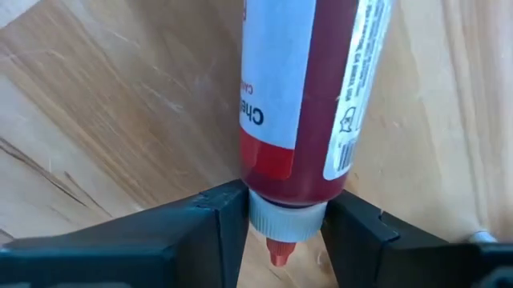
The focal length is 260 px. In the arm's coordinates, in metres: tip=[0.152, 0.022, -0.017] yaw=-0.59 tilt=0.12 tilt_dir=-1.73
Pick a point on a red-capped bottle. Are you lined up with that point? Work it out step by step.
Red-capped bottle: at (313, 40)
Going straight down, the gripper lands at: (286, 188)
Gap right in the picture ≈ 0.000 m
Gap up in the picture ≈ 0.061 m
Picture right, in the arm's axes = (cos(yaw), sin(yaw)) = (cos(-0.59), sin(-0.59)) = (0.831, -0.556)
Picture up, in the arm's axes = (-sin(yaw), cos(yaw)) = (0.556, 0.831)
Move = gap right × picture right + gap up × picture up = 0.000 × (0.831, -0.556) + 0.061 × (0.556, 0.831) = (0.034, 0.051) m
Target = tip + move = (0.152, 0.022) + (0.034, 0.051) = (0.186, 0.073) m
Distance to move = √(0.034² + 0.051²) = 0.061 m
Lined up (within 0.02 m)? 0.061 ≥ 0.02, so no
